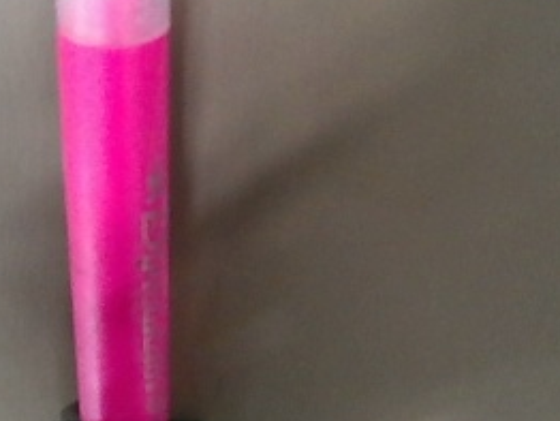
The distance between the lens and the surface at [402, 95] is 12.6 centimetres.
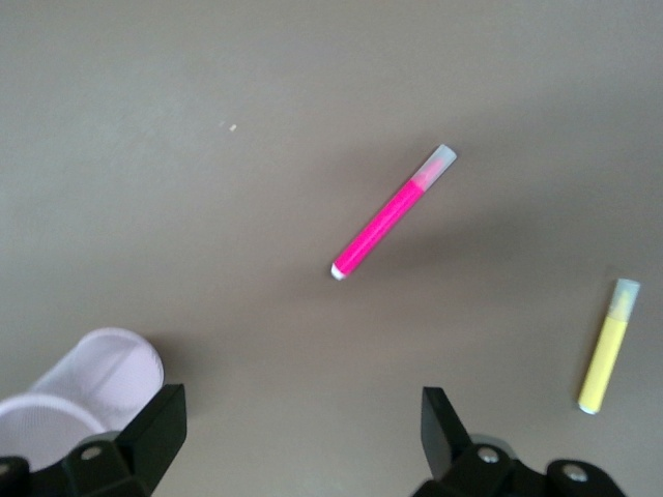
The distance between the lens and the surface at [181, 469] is 40.2 centimetres.
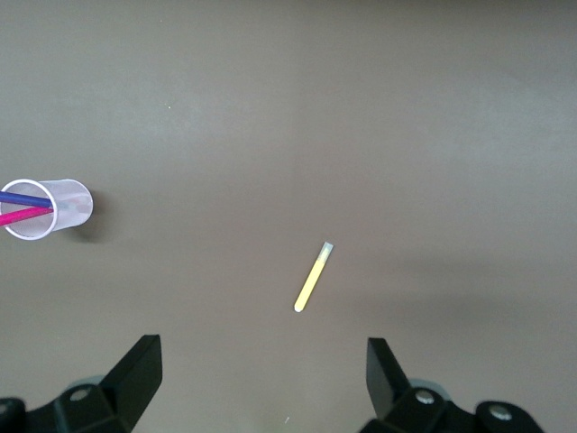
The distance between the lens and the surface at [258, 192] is 59.2 centimetres.
